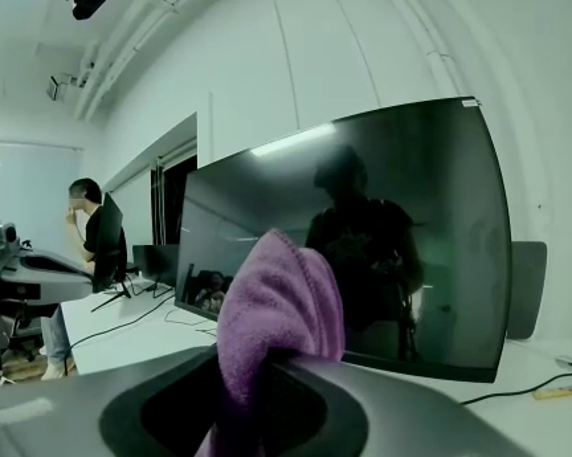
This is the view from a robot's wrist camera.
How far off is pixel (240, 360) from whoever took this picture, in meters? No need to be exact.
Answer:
That's 0.08 meters.
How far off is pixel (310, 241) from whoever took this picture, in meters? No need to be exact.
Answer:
That's 0.31 meters.
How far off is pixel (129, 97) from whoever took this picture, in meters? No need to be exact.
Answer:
That's 1.60 meters.
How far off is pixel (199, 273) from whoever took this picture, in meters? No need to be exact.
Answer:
That's 0.41 meters.
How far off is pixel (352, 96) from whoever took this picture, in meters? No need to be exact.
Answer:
That's 0.68 meters.
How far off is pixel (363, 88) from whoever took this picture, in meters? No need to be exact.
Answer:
That's 0.66 meters.
